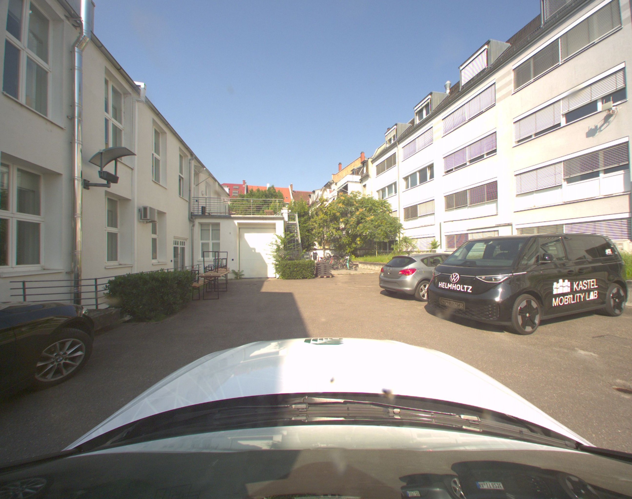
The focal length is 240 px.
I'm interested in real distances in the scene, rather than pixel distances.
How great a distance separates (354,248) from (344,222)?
2.89 meters

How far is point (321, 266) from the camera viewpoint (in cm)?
1455

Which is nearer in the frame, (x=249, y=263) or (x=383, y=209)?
(x=249, y=263)

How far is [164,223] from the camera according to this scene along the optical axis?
11.5 m

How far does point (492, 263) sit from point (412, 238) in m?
18.5

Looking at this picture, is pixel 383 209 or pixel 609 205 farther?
pixel 383 209

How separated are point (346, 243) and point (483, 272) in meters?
19.9

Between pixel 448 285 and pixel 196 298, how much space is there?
734cm

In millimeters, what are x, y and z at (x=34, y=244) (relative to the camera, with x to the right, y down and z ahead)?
(-7166, -94, 5925)

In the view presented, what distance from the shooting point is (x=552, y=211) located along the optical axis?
12009 mm

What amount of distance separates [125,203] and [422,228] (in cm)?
2046

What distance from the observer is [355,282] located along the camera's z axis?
40.4 feet

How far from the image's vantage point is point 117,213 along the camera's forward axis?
28.4 feet

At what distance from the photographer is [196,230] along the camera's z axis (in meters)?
14.8

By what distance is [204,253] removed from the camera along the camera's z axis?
1550cm

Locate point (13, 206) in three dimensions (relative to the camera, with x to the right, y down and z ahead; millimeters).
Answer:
(-6789, -909, 5233)

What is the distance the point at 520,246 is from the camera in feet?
15.5

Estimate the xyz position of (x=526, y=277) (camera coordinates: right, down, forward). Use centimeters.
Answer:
(371, 52, 426)

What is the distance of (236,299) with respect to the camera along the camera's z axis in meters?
7.64

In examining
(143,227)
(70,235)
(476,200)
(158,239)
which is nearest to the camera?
(70,235)

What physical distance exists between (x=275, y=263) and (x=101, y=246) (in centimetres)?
976

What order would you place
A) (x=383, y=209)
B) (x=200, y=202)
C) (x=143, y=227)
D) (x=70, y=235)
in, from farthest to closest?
(x=383, y=209) → (x=200, y=202) → (x=143, y=227) → (x=70, y=235)

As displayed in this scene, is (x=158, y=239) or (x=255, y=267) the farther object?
(x=255, y=267)
